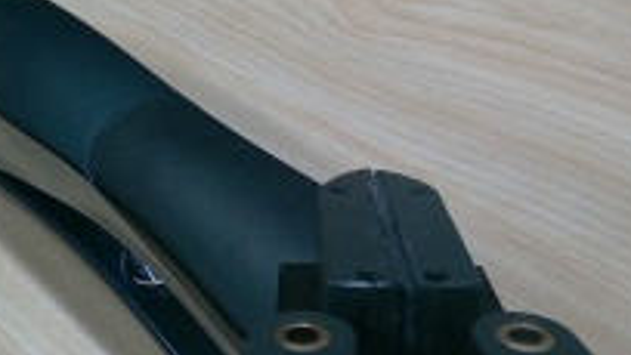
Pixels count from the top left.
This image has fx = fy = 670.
Does the stapler at (109, 143) lie farther from the camera than the spot at pixel (397, 97)? (Y/N)
N.
Find the depth of the spot at pixel (7, 143).
0.193 m.
I'd like the distance from the camera to the spot at pixel (385, 140).
0.233 m.
I'd like the distance from the camera to the spot at pixel (115, 325).
0.199 m.
Guess how far the spot at pixel (589, 54) is from the lens.
0.248 m.
Guess how far the spot at pixel (511, 205) is from the lens.
0.211 m.
If I drew a straight line from the spot at pixel (69, 63) to the stapler at (109, 143), how long would it be?
0.032 m.
